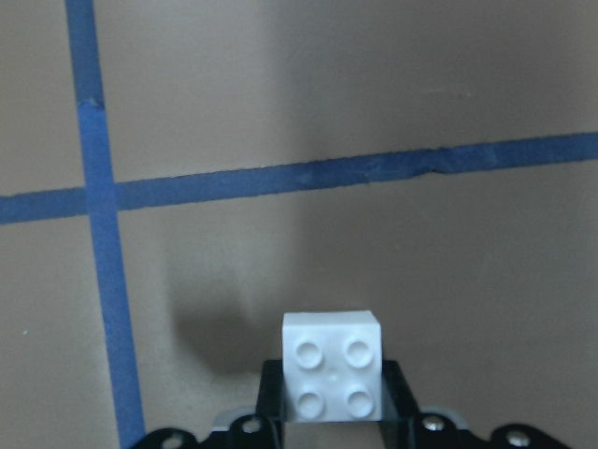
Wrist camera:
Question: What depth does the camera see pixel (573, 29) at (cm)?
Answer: The camera is 16.1 cm from pixel (573, 29).

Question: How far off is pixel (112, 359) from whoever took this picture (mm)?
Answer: It's about 164 mm away.

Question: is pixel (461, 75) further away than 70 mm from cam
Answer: yes

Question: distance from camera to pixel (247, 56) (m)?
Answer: Maybe 0.160 m.

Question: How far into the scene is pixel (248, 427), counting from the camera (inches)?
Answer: I'd say 4.4 in.

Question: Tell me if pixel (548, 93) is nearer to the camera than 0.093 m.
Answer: no

